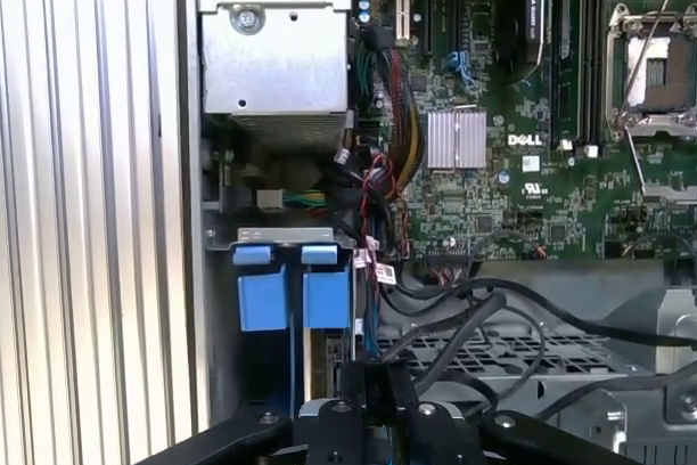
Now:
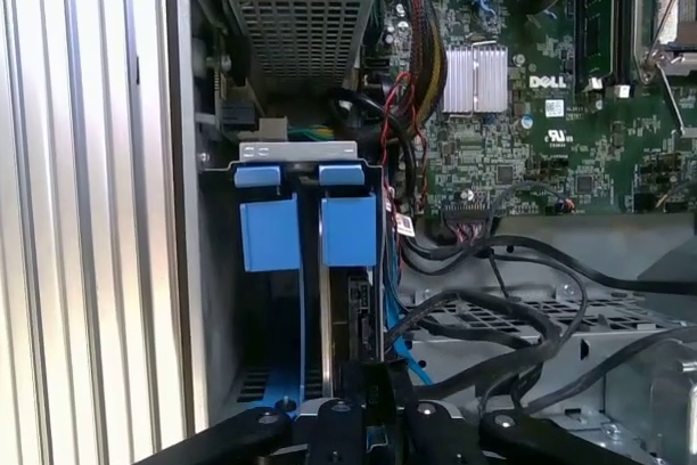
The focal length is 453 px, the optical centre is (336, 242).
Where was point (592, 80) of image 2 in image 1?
[563, 141]
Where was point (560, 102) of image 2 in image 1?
[536, 158]
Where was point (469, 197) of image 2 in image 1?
[451, 244]
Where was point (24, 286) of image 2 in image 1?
[60, 315]
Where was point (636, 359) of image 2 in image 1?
[581, 402]
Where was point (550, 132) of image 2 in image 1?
[527, 185]
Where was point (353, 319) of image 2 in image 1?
[329, 369]
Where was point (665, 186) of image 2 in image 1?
[634, 234]
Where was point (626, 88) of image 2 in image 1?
[595, 148]
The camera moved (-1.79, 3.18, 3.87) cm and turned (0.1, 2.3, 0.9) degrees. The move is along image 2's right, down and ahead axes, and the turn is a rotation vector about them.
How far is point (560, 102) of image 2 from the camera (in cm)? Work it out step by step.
Match in image 1: (536, 158)
Lens distortion: small
Corrected for the turn = (536, 158) rotated by (-0.1, -2.3, -0.9) degrees = (513, 157)
Parallax in y = 157 - 102 = 55 px
Pixels from centre = 157 - 242 = -85 px
Depth = (focal length * move down - pixels from centre * move ahead) / parallax = (453 * 3.18 - (-85) * 3.87) / 55 = (1440.54 - (-328.95)) / 55 = 1769.49 / 55 = 32.2 cm
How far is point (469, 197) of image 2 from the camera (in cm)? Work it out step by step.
Match in image 1: (451, 244)
Lens distortion: small
Corrected for the turn = (451, 244) rotated by (-0.1, -2.3, -0.9) degrees = (432, 243)
Parallax in y = 243 - 197 = 46 px
Pixels from centre = 243 - 242 = 1 px
Depth = (focal length * move down - pixels from centre * move ahead) / parallax = (453 * 3.18 - 1 * 3.87) / 46 = (1440.54 - 3.87) / 46 = 1436.67 / 46 = 31.2 cm
